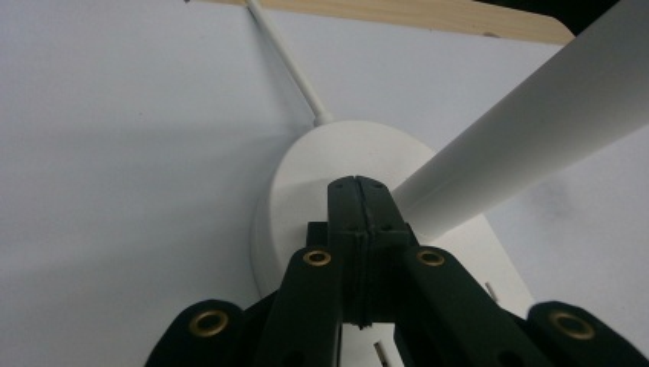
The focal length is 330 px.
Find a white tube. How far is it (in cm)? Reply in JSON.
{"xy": [577, 104], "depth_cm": 6.4}
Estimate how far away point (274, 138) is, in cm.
16.3
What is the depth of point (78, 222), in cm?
11.3
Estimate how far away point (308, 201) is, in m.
0.117
